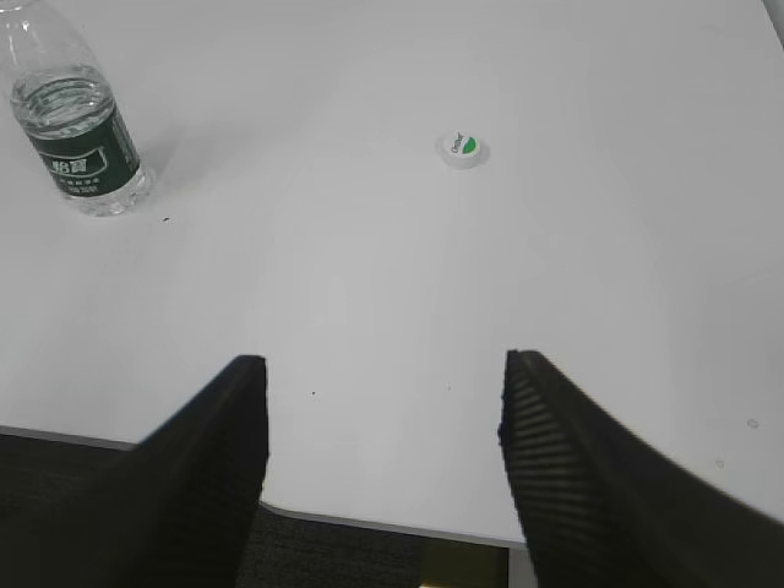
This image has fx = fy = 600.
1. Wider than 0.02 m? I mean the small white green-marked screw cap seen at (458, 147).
yes
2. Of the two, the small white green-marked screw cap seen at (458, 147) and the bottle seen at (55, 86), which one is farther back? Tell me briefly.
The small white green-marked screw cap, I'd say.
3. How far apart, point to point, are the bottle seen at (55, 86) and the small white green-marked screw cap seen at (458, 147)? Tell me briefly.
Approximately 0.280 m.
